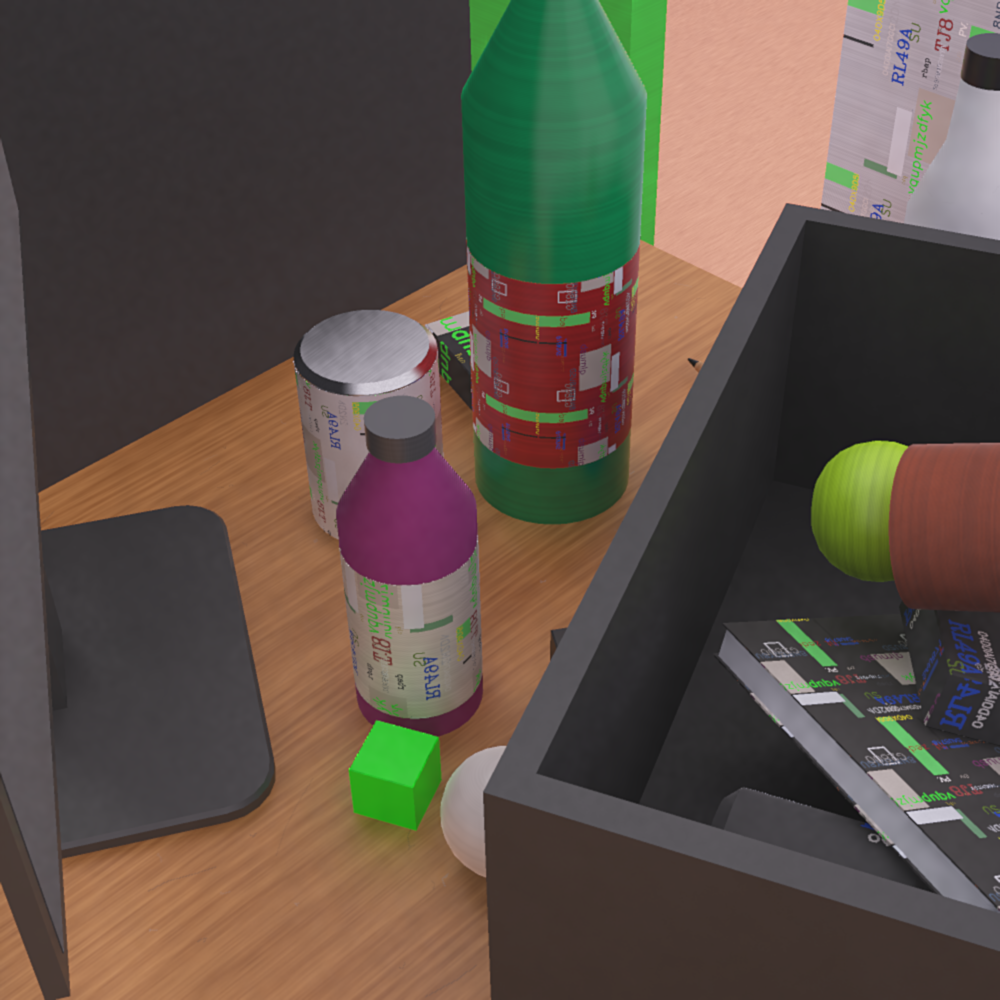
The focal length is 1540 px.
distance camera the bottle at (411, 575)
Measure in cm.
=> 66.3cm
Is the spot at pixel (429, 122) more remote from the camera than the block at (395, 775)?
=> yep
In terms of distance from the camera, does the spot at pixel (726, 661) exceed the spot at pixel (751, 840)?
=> yep
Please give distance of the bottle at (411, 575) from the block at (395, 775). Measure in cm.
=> 9.0cm
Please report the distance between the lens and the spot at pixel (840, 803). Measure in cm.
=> 69.5cm
